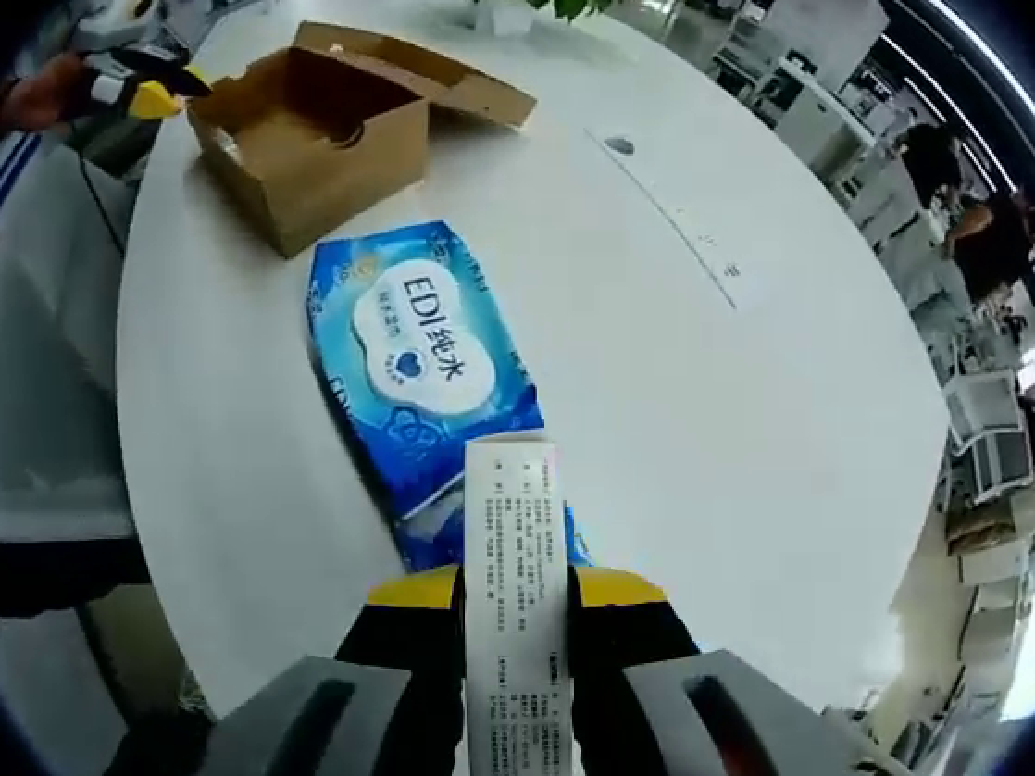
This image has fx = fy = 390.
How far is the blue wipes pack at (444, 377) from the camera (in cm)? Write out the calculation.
Real span ≈ 10.7 cm
Endpoints: (348, 420), (512, 347)
Span in the image = √((512 - 348)² + (420 - 347)²) = 180 px
Depth = focal length · real span / span in the image = 390 · 10.7 / 180 = 23.2 cm
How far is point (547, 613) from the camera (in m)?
0.090
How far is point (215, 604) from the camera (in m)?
0.178
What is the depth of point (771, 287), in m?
0.370
